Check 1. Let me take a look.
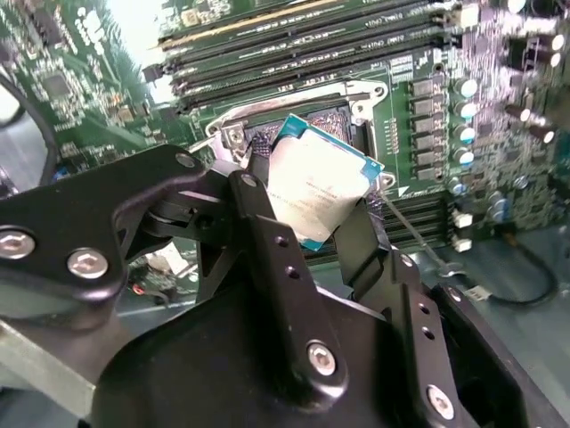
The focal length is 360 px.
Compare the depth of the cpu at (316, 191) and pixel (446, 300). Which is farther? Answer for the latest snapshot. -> The cpu at (316, 191).
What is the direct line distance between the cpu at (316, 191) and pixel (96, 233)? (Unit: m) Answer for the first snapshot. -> 0.096 meters.
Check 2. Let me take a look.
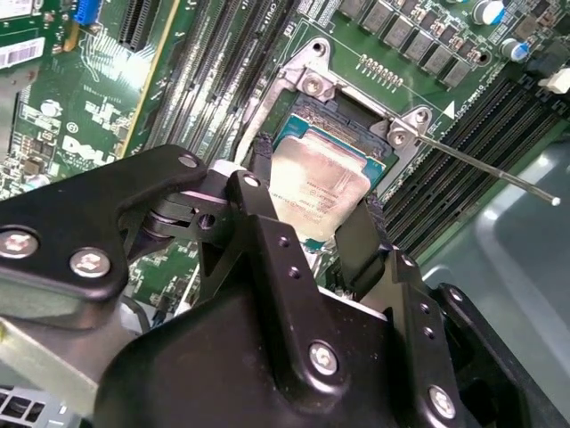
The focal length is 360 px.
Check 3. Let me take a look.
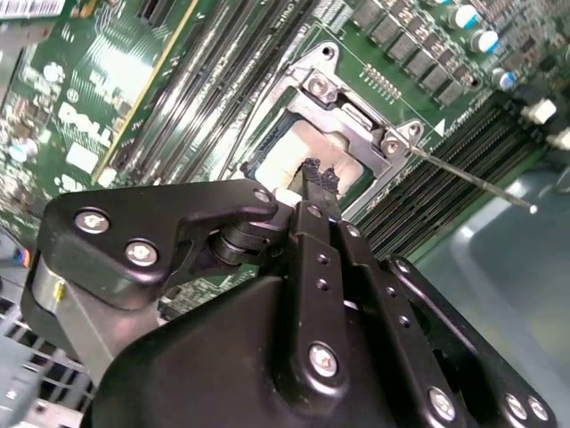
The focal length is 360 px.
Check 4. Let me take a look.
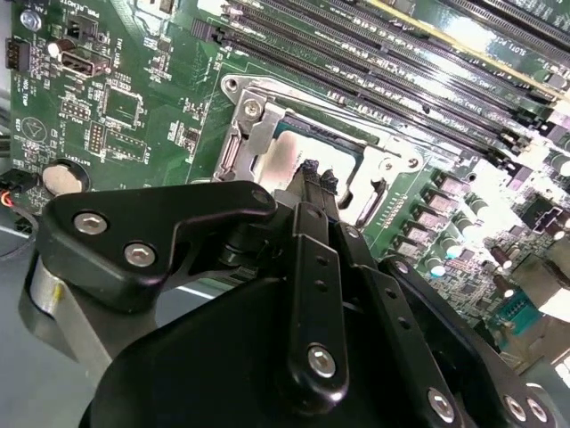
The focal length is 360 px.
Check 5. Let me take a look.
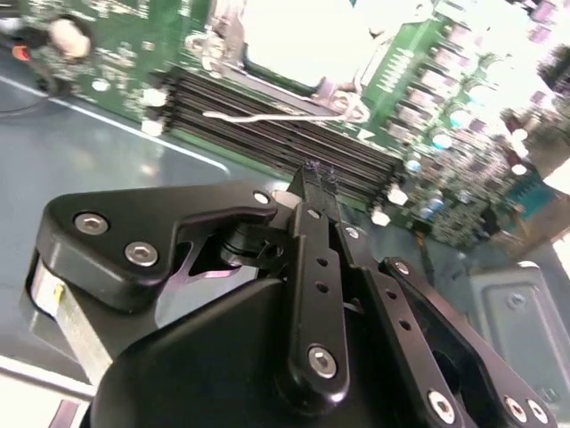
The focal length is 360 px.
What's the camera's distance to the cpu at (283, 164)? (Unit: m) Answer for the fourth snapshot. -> 0.169 meters.
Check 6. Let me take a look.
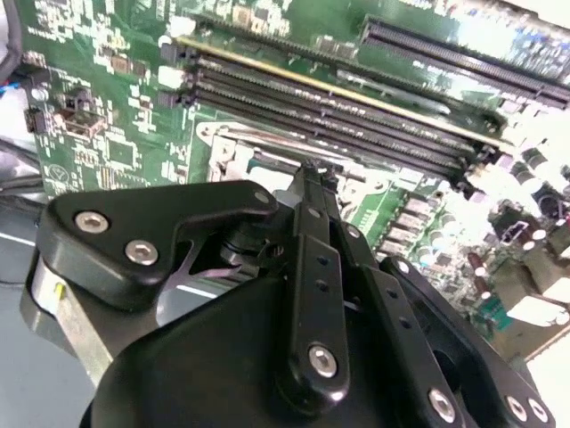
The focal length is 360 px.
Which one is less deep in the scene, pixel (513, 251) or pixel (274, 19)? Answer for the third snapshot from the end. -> Pixel (274, 19).
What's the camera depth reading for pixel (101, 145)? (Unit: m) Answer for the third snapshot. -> 0.178 meters.
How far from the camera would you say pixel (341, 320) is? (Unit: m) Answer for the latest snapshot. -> 0.074 meters.
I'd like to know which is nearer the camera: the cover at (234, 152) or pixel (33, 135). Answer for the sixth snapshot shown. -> The cover at (234, 152).
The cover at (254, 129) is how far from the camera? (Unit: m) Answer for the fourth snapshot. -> 0.161 meters.
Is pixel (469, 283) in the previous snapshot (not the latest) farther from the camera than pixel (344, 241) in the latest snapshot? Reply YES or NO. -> YES.
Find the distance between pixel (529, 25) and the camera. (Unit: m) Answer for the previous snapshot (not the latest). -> 0.151 meters.
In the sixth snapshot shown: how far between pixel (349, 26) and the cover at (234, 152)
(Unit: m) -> 0.078 meters.
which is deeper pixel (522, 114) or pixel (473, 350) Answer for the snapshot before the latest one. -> Pixel (522, 114).
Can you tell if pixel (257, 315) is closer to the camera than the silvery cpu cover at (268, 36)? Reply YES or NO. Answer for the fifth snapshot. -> YES.
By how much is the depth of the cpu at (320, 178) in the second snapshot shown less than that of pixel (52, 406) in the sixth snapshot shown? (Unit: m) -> 0.033 meters.
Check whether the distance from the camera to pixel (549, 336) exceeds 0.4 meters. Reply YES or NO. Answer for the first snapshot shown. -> NO.
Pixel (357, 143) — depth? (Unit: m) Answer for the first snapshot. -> 0.206 meters.
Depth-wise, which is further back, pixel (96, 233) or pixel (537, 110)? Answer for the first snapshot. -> Pixel (537, 110).
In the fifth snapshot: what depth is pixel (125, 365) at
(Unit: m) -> 0.055 meters.
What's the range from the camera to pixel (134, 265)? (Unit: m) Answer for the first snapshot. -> 0.256 meters.
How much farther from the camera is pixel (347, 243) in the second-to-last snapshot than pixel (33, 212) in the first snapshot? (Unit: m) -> 0.052 meters.
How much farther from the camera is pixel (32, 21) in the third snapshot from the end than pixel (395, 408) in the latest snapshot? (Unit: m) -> 0.081 meters.
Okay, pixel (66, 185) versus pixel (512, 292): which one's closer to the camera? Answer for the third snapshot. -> Pixel (512, 292).
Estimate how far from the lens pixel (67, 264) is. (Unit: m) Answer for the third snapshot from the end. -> 0.067 meters.
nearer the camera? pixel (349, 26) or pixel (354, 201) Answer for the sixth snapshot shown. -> Pixel (349, 26).
